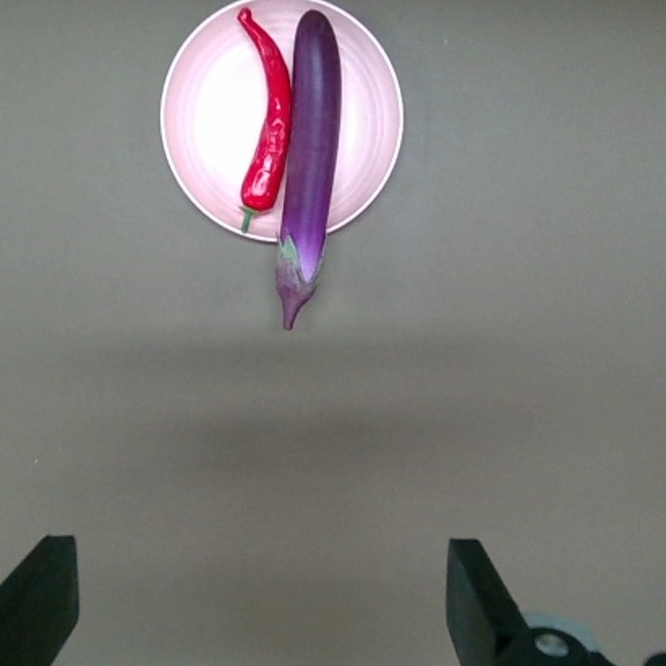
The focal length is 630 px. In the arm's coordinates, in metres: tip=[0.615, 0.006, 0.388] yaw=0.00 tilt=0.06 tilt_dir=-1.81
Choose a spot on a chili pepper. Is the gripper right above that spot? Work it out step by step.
Chili pepper: pixel (261, 183)
Spot straight below the gripper: (300, 317)
Offset right in the image ≈ -0.028 m
Offset up in the image ≈ 0.114 m
Image right, in the arm's axes = (cos(yaw), sin(yaw)) = (cos(0.00), sin(0.00)) = (1.000, 0.000)
Image up, in the arm's axes = (-sin(yaw), cos(yaw)) = (0.000, 1.000)
Move = offset right × image right + offset up × image up = -0.028 × (1.000, 0.000) + 0.114 × (0.000, 1.000) = (-0.028, 0.114) m
Goal = tip + move = (0.615, 0.006) + (-0.028, 0.114) = (0.587, 0.120) m
Length of the move = √((-0.028)² + 0.114²) = 0.117 m
Lined up (within 0.02 m)? 0.117 ≥ 0.02, so no
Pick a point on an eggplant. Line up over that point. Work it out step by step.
Eggplant: pixel (316, 51)
Spot straight below the gripper: (300, 317)
Offset right in the image ≈ 0.019 m
Offset up in the image ≈ 0.212 m
Image right, in the arm's axes = (cos(yaw), sin(yaw)) = (cos(0.00), sin(0.00)) = (1.000, 0.000)
Image up, in the arm's axes = (-sin(yaw), cos(yaw)) = (0.000, 1.000)
Move = offset right × image right + offset up × image up = 0.019 × (1.000, 0.000) + 0.212 × (0.000, 1.000) = (0.019, 0.212) m
Goal = tip + move = (0.615, 0.006) + (0.019, 0.212) = (0.634, 0.218) m
Length of the move = √(0.019² + 0.212²) = 0.213 m
Lined up already (within 0.02 m)? 0.213 ≥ 0.02, so no
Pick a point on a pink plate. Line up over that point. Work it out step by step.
Pink plate: pixel (214, 91)
Spot straight below the gripper: (300, 317)
Offset right in the image ≈ -0.067 m
Offset up in the image ≈ 0.192 m
Image right, in the arm's axes = (cos(yaw), sin(yaw)) = (cos(0.00), sin(0.00)) = (1.000, 0.000)
Image up, in the arm's axes = (-sin(yaw), cos(yaw)) = (0.000, 1.000)
Move = offset right × image right + offset up × image up = -0.067 × (1.000, 0.000) + 0.192 × (0.000, 1.000) = (-0.067, 0.192) m
Goal = tip + move = (0.615, 0.006) + (-0.067, 0.192) = (0.548, 0.198) m
Length of the move = √((-0.067)² + 0.192²) = 0.203 m
Lined up already (within 0.02 m)? 0.203 ≥ 0.02, so no
